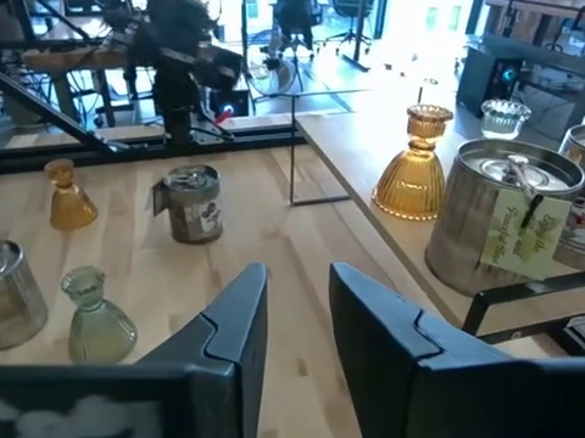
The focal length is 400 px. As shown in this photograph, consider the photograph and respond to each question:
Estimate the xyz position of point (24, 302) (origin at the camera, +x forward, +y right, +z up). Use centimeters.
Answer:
(38.5, -27.4, -8.6)

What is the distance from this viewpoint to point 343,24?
4487 mm

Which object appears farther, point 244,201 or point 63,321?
point 244,201

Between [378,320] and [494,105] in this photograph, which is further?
[494,105]

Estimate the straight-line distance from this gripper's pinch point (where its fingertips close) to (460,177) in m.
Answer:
0.197

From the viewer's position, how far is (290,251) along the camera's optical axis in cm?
54.9

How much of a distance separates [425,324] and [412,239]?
0.920 feet

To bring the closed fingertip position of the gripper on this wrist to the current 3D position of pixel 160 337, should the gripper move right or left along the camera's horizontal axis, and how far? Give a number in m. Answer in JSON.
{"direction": "left", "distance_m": 0.146}

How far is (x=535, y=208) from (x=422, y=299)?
0.896 feet

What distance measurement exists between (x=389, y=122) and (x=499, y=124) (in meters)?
0.211

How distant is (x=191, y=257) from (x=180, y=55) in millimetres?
284

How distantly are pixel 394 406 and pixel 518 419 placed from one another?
0.031 meters

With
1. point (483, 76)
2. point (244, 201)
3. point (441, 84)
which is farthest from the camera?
point (441, 84)

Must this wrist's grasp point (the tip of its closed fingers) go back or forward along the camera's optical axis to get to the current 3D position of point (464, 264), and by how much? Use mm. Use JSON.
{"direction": "forward", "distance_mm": 167}

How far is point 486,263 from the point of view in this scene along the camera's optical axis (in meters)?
0.261

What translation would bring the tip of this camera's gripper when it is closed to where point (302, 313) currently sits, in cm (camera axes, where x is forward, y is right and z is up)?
(34.7, 0.8, -9.1)

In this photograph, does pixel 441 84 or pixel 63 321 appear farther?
pixel 441 84

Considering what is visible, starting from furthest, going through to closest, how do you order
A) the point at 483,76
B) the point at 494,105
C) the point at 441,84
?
1. the point at 441,84
2. the point at 483,76
3. the point at 494,105

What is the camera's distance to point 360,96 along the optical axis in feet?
11.916

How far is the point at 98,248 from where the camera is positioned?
527 mm

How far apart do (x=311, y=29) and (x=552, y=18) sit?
2067 millimetres

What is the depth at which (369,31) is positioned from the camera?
4589 millimetres

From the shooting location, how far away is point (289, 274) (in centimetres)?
50.9

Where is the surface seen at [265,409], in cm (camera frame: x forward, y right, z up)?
(36.0, -2.6, -17.5)

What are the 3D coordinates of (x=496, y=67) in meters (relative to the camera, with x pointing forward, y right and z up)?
(3.143, 1.587, 1.182)

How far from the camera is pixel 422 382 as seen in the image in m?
0.060

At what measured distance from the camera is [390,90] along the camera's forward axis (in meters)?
3.775
